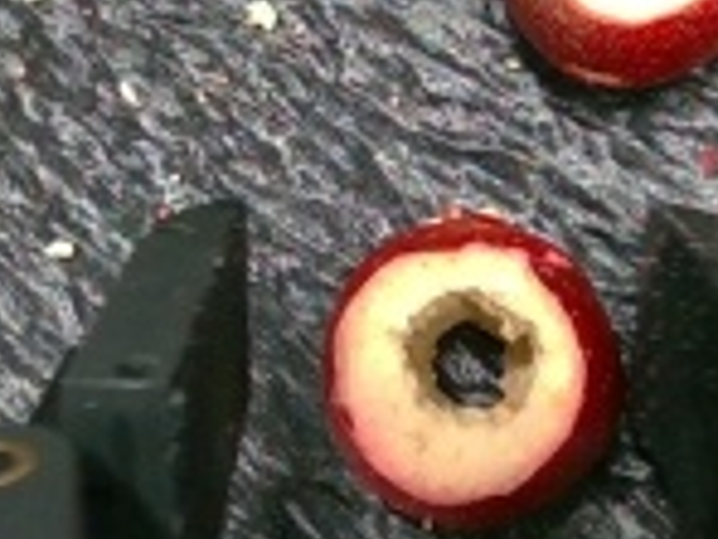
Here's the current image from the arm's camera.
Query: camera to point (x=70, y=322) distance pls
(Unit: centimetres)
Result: 13.0 centimetres, roughly.
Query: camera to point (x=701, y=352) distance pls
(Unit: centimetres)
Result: 8.4 centimetres, roughly.
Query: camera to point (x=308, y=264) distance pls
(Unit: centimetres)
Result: 12.6 centimetres, roughly.
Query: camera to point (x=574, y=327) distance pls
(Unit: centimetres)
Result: 10.2 centimetres, roughly.
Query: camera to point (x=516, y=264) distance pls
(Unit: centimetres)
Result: 10.3 centimetres, roughly.
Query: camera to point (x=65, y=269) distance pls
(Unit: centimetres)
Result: 13.1 centimetres, roughly.
